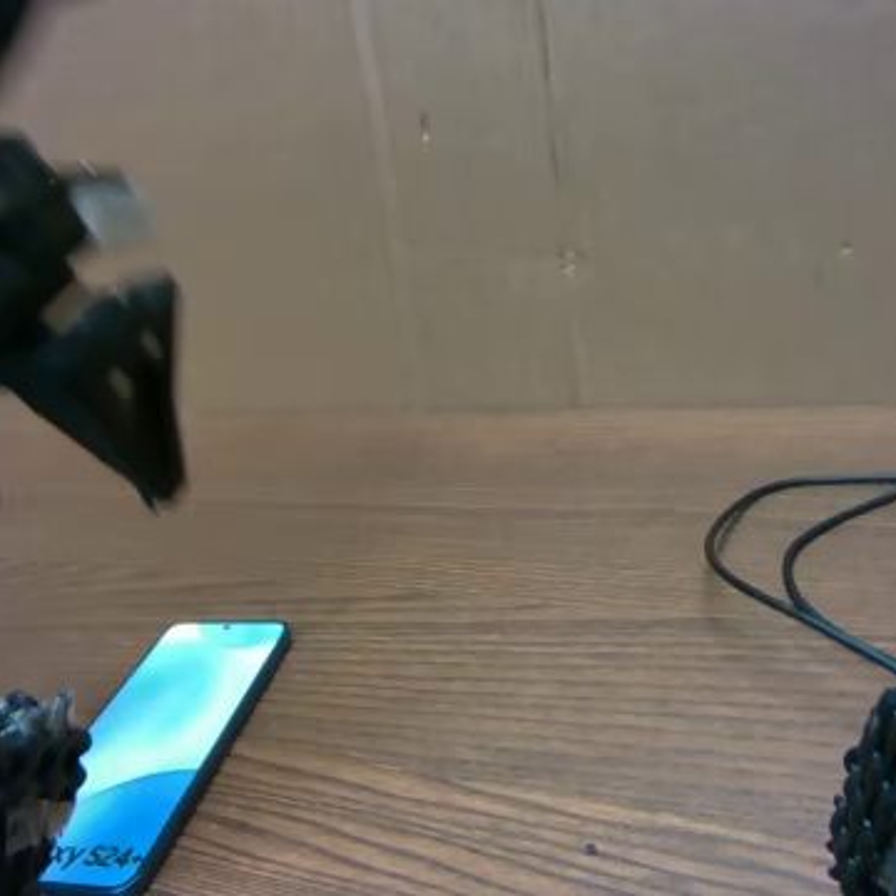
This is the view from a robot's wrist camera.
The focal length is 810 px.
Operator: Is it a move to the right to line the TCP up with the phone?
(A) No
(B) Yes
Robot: A
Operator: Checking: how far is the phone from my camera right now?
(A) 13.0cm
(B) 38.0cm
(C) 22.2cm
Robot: B
